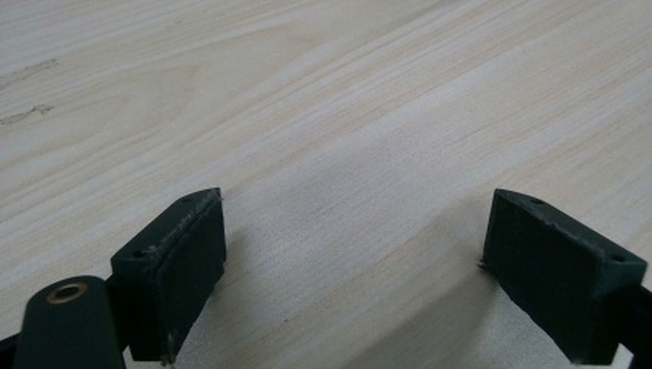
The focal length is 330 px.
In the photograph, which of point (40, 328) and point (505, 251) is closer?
point (40, 328)

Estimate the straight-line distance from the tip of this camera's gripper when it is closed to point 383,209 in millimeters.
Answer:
17

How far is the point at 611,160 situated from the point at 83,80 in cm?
23.2

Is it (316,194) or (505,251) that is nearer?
(505,251)

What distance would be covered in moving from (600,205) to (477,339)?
0.232ft

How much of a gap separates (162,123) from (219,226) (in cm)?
7.6

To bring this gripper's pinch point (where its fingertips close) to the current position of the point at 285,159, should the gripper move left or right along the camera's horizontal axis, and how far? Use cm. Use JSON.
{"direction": "left", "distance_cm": 2.6}

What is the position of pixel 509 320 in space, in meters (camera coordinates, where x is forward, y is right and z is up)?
(0.101, 0.056, -0.041)

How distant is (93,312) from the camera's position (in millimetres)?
55

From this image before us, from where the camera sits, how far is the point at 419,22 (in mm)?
170

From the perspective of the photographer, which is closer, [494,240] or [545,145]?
[494,240]

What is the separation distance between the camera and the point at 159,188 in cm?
13.1

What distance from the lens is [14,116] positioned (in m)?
0.148

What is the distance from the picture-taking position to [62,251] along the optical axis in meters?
0.121

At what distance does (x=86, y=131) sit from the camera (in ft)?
0.472

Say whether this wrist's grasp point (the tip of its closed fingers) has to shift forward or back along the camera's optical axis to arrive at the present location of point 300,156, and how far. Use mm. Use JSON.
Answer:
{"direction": "forward", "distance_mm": 23}

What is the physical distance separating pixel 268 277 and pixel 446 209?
70 mm

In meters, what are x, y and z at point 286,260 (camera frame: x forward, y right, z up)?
(0.119, -0.014, -0.027)

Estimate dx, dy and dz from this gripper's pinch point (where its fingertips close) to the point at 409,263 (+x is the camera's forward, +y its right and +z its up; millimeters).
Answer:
(4, 20, -20)

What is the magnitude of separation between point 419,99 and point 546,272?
9.3 centimetres

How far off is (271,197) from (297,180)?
0.012 meters

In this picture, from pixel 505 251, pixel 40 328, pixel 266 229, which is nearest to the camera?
pixel 40 328

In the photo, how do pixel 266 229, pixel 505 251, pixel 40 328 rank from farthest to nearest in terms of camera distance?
pixel 266 229
pixel 505 251
pixel 40 328

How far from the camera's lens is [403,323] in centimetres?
10.9

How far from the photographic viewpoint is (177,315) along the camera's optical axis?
71 millimetres

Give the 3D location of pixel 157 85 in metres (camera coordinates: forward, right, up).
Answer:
(0.154, -0.078, 0.046)

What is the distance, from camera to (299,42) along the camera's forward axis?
0.541 feet
